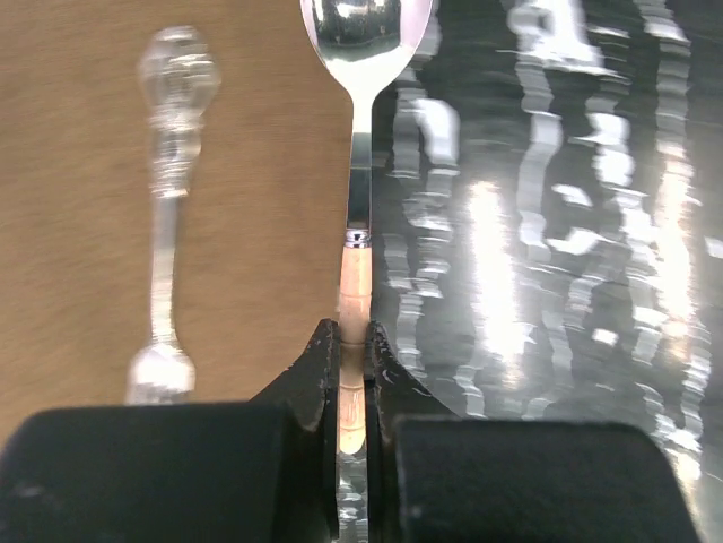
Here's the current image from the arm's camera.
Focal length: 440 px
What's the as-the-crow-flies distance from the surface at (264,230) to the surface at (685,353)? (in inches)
That's roughly 8 inches.
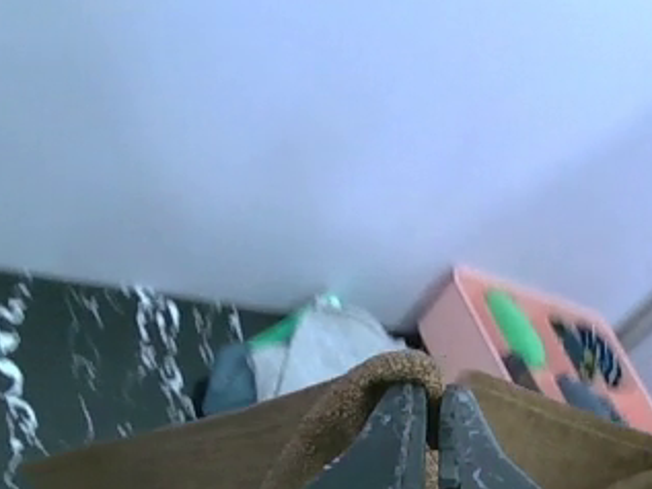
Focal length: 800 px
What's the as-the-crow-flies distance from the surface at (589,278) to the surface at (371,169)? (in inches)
That's roughly 15 inches.
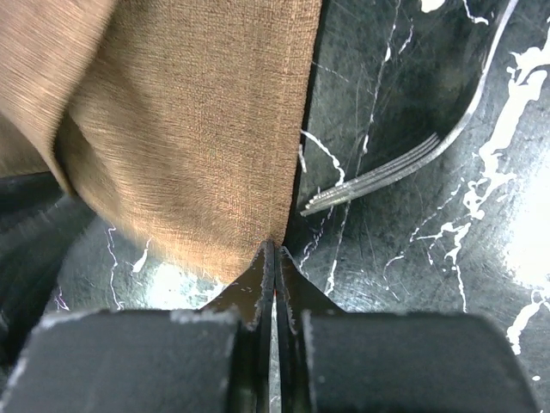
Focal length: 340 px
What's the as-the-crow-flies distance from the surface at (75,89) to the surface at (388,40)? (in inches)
That's roughly 5 inches.
